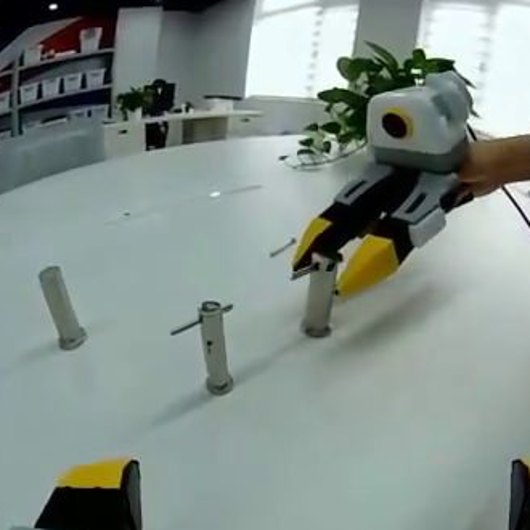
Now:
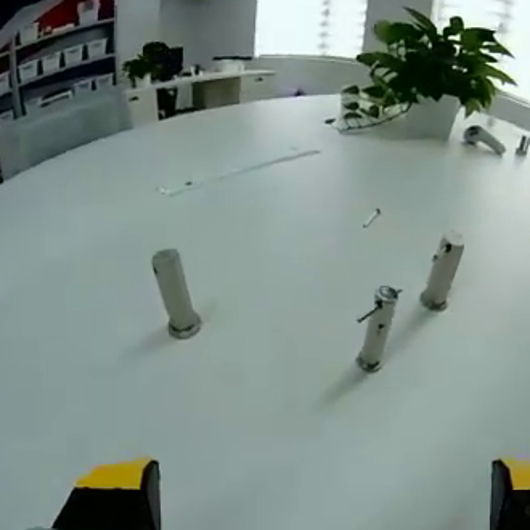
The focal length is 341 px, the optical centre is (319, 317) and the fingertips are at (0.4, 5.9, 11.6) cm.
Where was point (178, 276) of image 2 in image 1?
[61, 292]
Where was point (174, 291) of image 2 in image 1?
[59, 306]
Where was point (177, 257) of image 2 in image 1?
[59, 275]
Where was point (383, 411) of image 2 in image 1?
[217, 434]
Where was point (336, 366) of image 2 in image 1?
[186, 386]
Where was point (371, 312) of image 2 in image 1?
[190, 326]
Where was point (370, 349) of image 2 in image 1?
[212, 370]
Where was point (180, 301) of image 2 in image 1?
[65, 315]
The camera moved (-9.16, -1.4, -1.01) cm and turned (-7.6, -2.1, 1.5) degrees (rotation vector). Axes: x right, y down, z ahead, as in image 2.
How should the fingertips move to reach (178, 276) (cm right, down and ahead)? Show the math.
Same point in image 1: (61, 292)
Lens distortion: too large to triangulate
Depth by eye ~ 21.1 cm
Right of the camera ~ -9.4 cm
Down from the camera ~ -2.8 cm
From the fingertips = (right, down, depth) - fingertips = (-9.4, -2.8, 21.1) - (0.4, 5.9, 11.6) = (-9.8, -8.7, 9.5) cm
Would the fingertips close on that exact spot? no
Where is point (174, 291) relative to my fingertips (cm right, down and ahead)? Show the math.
Same point in image 1: (59, 306)
Lens distortion: too large to triangulate
Depth by eye ~ 21.5 cm
Right of the camera ~ -9.9 cm
Down from the camera ~ -1.8 cm
From the fingertips = (right, down, depth) - fingertips = (-9.9, -1.8, 21.5) - (0.4, 5.9, 11.6) = (-10.3, -7.7, 9.9) cm
Would the fingertips close on that exact spot? no
